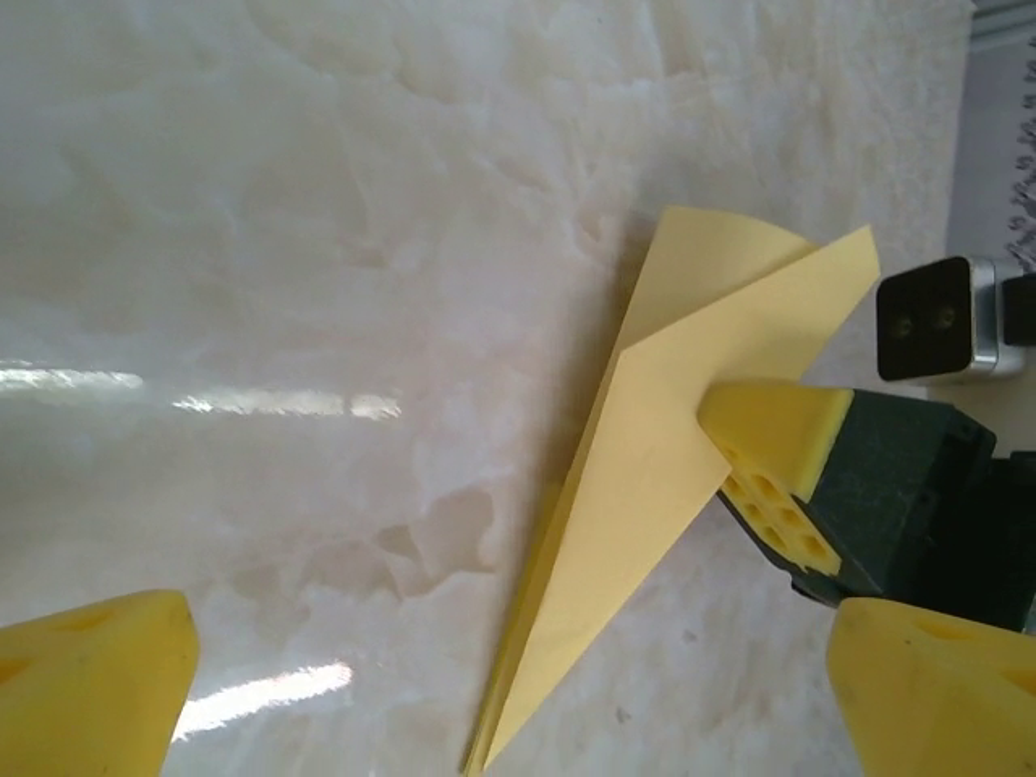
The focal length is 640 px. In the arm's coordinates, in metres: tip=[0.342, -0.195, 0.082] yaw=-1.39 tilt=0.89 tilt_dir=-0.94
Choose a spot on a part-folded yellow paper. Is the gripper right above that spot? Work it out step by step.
Part-folded yellow paper: pixel (738, 298)
Spot straight below the gripper: (280, 525)
Gap right in the image ≈ 0.122 m
Gap up in the image ≈ 0.053 m
Image right, in the arm's axes = (cos(yaw), sin(yaw)) = (cos(-1.39), sin(-1.39)) = (0.180, -0.984)
Image up, in the arm's axes = (-sin(yaw), cos(yaw)) = (0.984, 0.180)
Move = gap right × image right + gap up × image up = 0.122 × (0.180, -0.984) + 0.053 × (0.984, 0.180) = (0.074, -0.111) m
Target = tip + move = (0.342, -0.195) + (0.074, -0.111) = (0.416, -0.306) m
Distance to move = √(0.074² + (-0.111)²) = 0.133 m
Lined up (within 0.02 m)? 0.133 ≥ 0.02, so no
